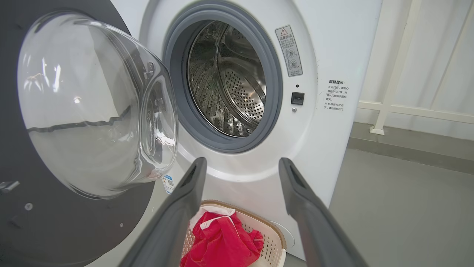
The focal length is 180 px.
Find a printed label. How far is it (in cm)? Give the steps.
Pixel: (283, 32)
Edges: (282, 27), (297, 75)
Apparent size = sqrt((297 - 282)^2 + (75 - 27)^2) = 50 px
Real size: about 8.3 cm
Depth = focal length * real size / apparent size = 180 * 8.3 / 50 = 29.9 cm
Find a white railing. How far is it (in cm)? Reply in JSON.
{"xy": [384, 106], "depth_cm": 97.4}
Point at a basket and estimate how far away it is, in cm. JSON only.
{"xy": [272, 258], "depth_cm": 47.6}
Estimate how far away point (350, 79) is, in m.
0.27
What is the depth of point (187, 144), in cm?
56.6
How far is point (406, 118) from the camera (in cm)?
104.4
